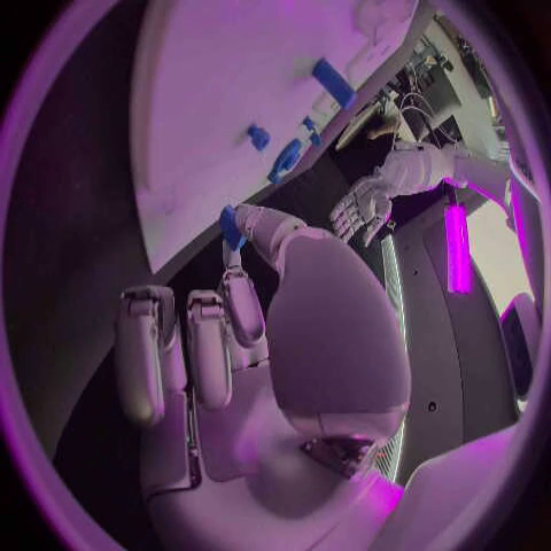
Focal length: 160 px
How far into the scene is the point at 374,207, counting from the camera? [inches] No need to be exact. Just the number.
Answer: 11
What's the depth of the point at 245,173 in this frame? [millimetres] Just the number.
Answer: 173
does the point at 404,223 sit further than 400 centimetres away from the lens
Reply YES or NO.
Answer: NO
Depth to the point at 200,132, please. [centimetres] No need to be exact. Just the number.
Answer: 6
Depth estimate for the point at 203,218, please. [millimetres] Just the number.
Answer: 171
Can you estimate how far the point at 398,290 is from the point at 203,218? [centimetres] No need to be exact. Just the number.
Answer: 230
